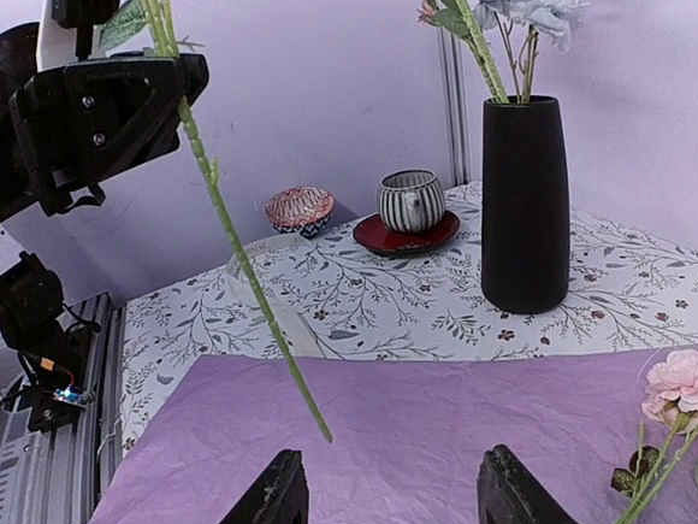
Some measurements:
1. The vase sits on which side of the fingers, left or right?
It's right for the vase.
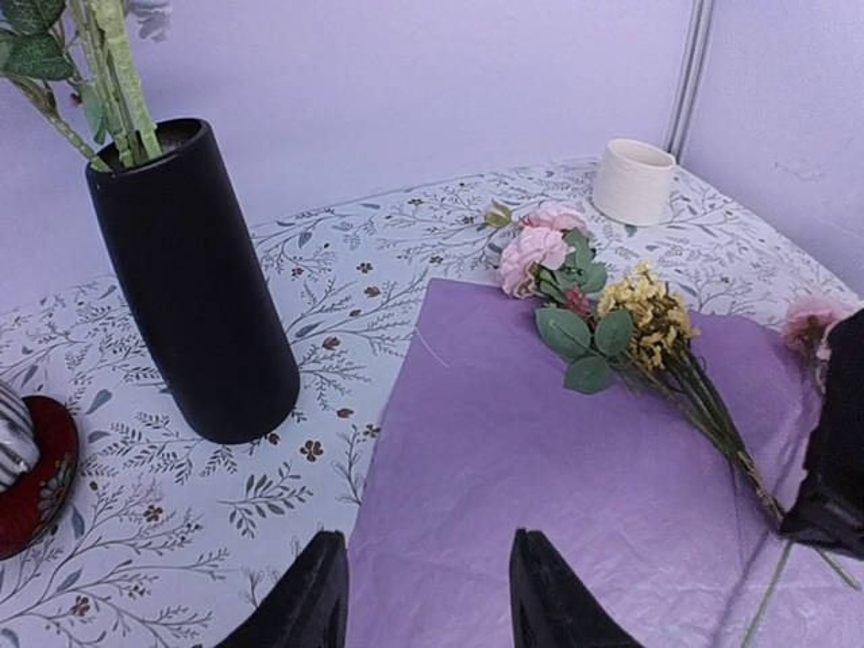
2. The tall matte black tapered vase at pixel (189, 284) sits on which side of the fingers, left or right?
It's left for the tall matte black tapered vase at pixel (189, 284).
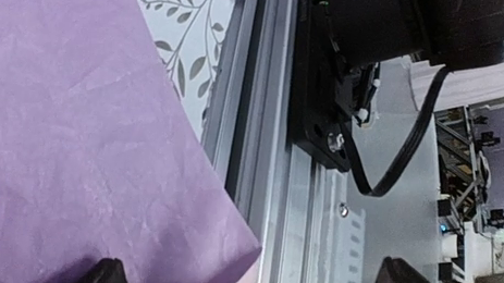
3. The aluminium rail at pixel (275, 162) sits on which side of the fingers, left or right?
It's right for the aluminium rail at pixel (275, 162).
